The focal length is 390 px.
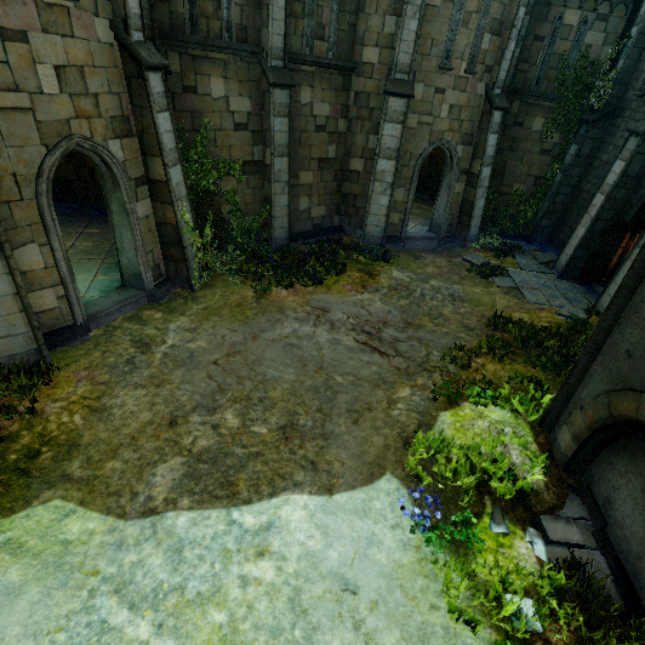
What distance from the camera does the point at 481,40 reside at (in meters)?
12.7

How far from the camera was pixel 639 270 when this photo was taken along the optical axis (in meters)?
5.41

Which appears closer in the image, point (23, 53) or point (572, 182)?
point (23, 53)

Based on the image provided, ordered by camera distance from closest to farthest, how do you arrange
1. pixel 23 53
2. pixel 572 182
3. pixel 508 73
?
pixel 23 53
pixel 508 73
pixel 572 182

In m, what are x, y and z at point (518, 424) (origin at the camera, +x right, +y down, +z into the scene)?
(3.82, 1.99, 7.36)

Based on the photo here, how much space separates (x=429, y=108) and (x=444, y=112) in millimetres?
592

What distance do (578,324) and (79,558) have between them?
11.9 meters

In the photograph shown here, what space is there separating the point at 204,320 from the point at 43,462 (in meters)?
4.49

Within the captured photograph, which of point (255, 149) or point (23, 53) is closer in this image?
point (23, 53)

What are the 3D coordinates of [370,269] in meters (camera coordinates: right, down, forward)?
(1.69, -1.82, 13.25)

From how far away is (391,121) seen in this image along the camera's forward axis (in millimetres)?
13221

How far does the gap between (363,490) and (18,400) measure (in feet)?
20.3

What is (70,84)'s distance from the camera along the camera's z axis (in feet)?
24.3

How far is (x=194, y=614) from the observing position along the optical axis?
4506 millimetres

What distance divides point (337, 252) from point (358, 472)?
919 cm

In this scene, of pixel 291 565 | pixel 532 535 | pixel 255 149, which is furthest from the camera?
pixel 255 149

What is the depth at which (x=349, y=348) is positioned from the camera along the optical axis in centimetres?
944

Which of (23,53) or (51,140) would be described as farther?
(51,140)

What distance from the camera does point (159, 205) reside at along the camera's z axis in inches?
392

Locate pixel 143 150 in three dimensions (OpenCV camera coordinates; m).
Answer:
(-4.15, -4.02, 9.28)

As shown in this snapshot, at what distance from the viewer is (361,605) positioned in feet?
15.5

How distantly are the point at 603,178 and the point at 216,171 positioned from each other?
13.1 meters

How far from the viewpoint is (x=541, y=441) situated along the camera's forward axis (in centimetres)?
713
